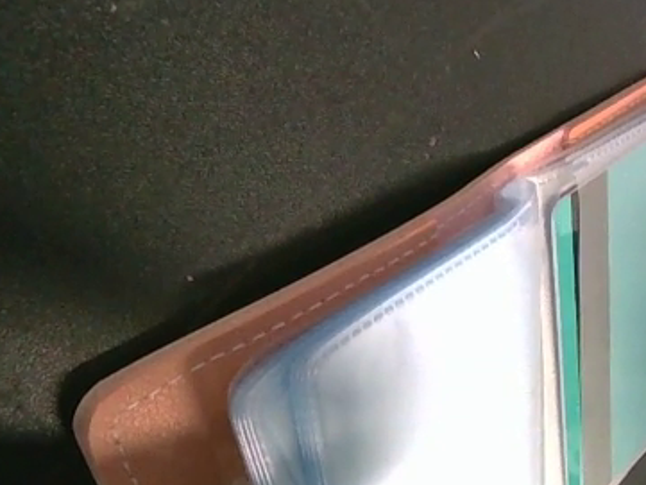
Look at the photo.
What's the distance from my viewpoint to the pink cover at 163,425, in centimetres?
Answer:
About 8 cm.
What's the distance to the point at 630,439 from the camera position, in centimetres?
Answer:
About 17 cm.
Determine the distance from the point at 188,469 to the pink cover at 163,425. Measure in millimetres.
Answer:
About 7 mm.
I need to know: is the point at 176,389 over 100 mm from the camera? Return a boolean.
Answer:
False
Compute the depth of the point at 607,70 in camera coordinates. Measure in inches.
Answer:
About 6 in.
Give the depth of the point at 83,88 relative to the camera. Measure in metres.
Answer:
About 0.07 m.
